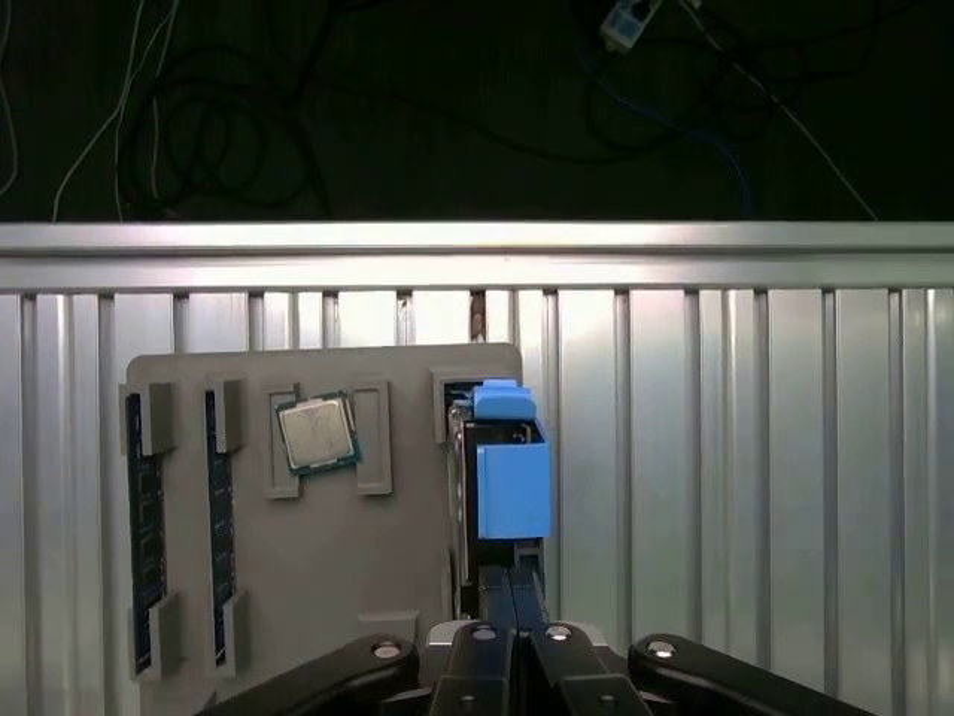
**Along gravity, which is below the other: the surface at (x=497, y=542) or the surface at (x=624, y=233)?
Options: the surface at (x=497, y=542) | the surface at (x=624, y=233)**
the surface at (x=624, y=233)

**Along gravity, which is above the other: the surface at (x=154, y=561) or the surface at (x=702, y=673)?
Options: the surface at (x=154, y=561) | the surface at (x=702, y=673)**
the surface at (x=702, y=673)

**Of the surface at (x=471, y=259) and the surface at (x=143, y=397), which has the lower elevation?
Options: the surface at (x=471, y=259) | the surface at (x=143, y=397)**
the surface at (x=471, y=259)

